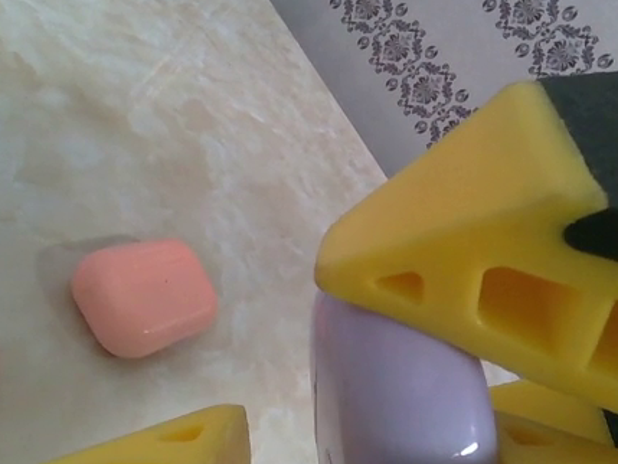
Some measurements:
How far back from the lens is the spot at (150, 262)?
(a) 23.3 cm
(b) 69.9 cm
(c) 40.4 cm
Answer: (a)
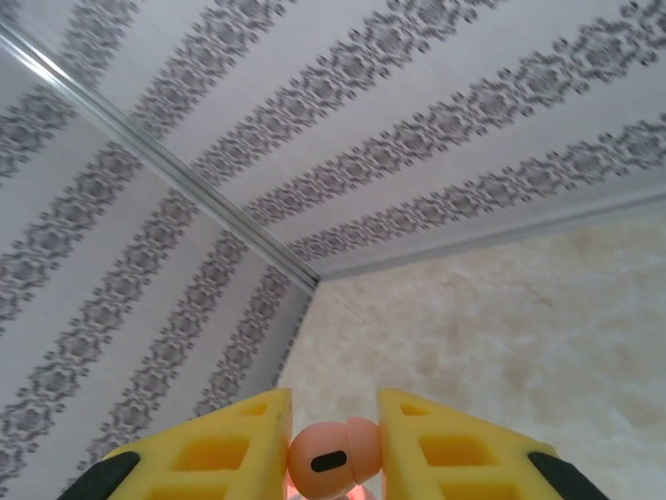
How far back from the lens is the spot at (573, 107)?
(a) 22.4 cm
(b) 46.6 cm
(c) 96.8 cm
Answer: (b)
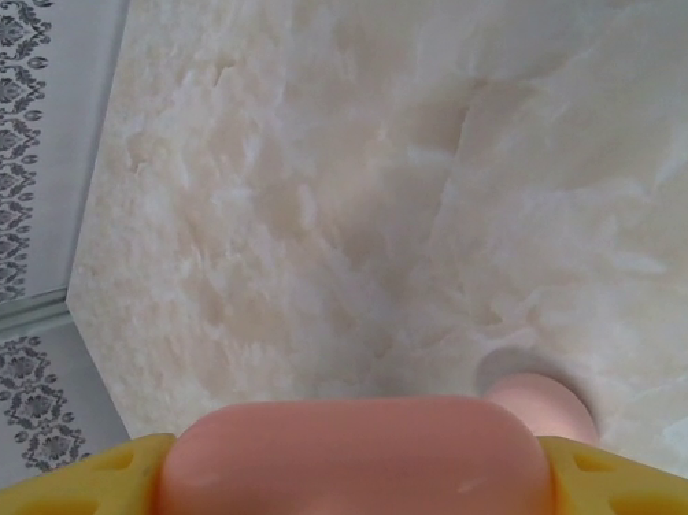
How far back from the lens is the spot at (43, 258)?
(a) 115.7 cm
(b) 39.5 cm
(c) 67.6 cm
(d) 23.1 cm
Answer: (c)
